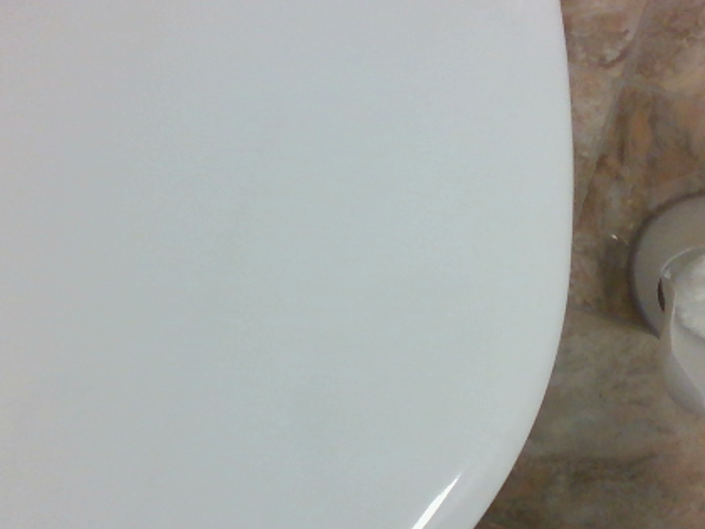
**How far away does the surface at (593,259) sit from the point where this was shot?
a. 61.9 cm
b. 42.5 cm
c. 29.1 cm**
a

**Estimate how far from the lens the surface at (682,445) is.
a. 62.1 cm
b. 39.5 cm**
a

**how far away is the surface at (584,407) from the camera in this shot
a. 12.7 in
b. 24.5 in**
b

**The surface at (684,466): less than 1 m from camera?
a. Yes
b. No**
a

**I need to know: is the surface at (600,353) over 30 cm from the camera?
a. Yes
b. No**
a

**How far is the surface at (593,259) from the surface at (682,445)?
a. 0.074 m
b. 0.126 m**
b

